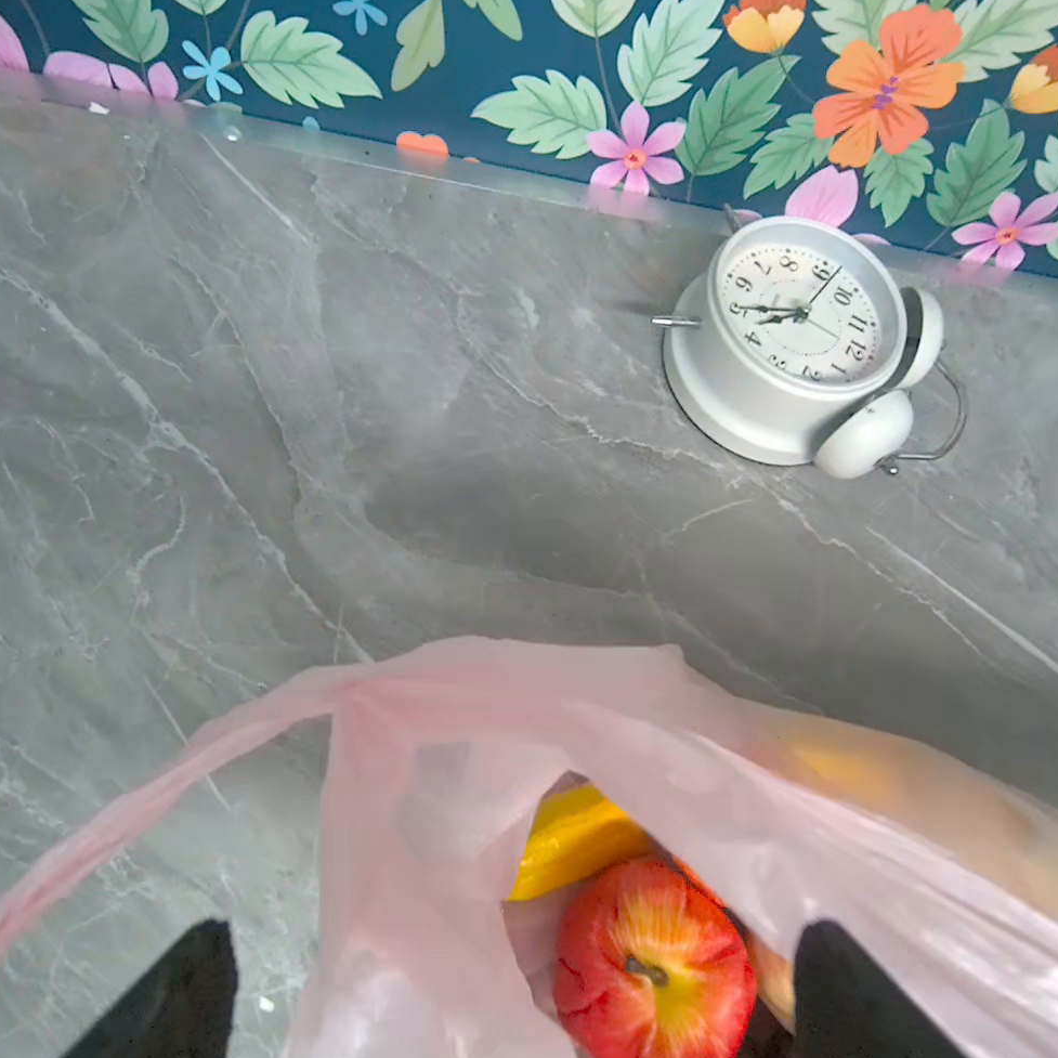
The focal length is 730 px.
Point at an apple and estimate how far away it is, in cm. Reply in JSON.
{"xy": [651, 978], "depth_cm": 23.2}
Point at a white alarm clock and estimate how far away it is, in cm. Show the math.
Position in the image: (795, 328)
Edges: (702, 276), (909, 435)
Size in pixels = sqrt((909 - 702)^2 + (435 - 276)^2) = 261 px
True size: about 12.1 cm
Distance = focal length * true size / size in pixels = 730 * 12.1 / 261 = 33.8 cm
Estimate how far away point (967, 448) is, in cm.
40.7
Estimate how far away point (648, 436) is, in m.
0.381
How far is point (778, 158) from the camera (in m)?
0.438
